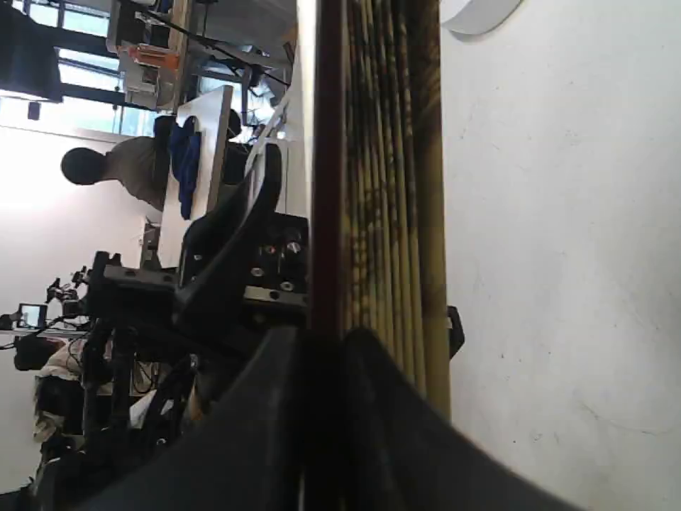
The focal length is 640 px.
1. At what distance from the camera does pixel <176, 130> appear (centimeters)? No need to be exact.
about 220 cm
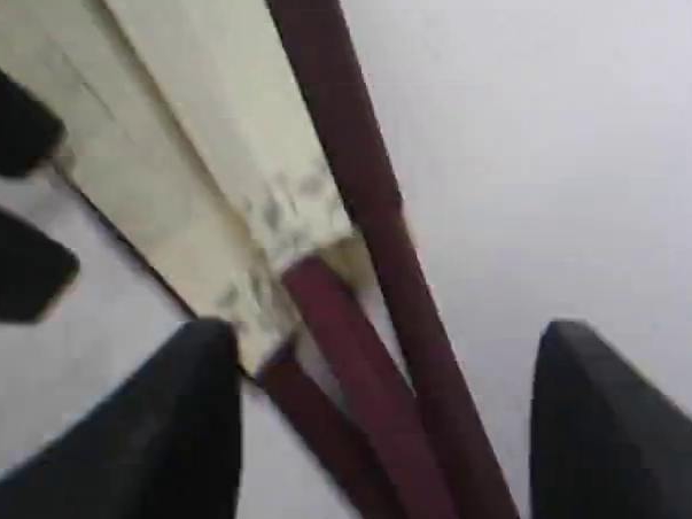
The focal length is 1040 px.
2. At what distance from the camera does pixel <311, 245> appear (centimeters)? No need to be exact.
about 26 cm
